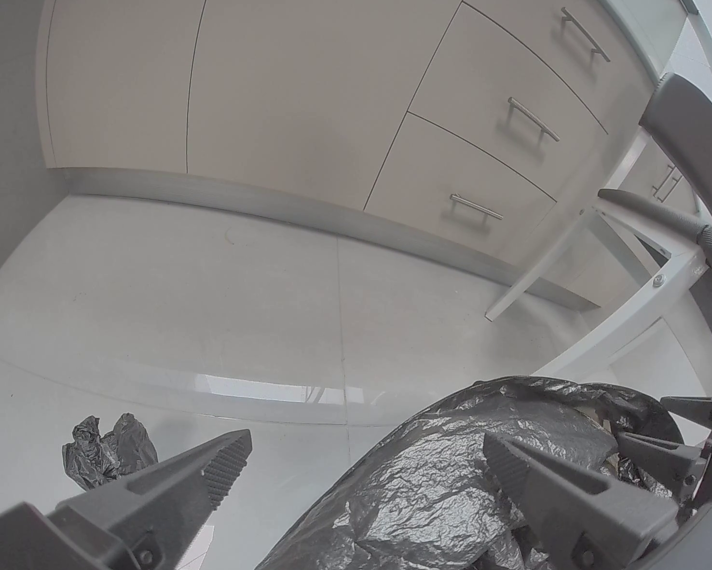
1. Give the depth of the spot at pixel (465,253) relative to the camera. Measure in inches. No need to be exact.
28
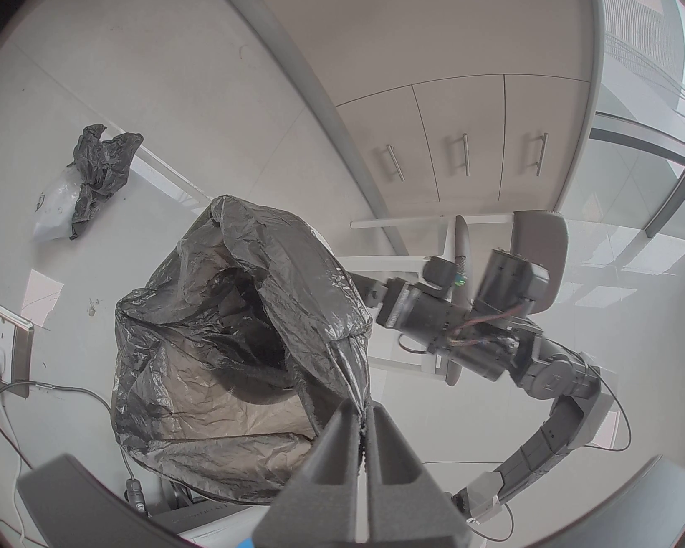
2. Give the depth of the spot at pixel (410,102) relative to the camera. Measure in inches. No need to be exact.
18
